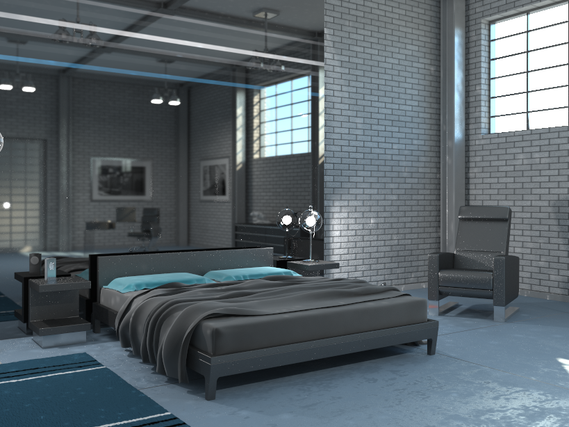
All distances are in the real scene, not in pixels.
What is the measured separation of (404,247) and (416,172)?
3.28 feet

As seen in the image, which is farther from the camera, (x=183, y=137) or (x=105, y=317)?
(x=183, y=137)

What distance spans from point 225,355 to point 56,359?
5.19ft

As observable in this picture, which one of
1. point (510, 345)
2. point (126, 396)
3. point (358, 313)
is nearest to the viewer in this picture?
point (126, 396)

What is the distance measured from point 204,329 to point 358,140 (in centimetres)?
427

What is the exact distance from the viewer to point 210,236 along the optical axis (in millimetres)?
6193

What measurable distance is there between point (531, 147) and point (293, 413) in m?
5.27

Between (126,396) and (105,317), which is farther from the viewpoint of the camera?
(105,317)

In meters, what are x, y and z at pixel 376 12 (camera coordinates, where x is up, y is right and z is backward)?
(2.49, 1.14, -7.57)

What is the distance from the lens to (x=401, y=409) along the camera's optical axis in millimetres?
3458

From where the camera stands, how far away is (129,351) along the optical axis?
4.76 metres

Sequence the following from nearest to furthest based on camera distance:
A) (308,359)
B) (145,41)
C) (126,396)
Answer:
(126,396), (308,359), (145,41)

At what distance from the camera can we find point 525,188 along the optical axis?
7442 mm

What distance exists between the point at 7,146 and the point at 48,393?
91.8 inches

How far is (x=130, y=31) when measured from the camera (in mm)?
5683

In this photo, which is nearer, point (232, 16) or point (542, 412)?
point (542, 412)

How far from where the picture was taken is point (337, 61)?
7.25 meters

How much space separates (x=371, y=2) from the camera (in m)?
7.53

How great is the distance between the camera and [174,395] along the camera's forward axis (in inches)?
146

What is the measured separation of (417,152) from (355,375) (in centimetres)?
450

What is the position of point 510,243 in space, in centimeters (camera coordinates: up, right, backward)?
(-36, 280, -764)

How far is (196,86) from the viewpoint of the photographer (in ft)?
19.9

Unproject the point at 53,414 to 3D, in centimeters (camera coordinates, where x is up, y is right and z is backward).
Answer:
(-108, -125, -336)
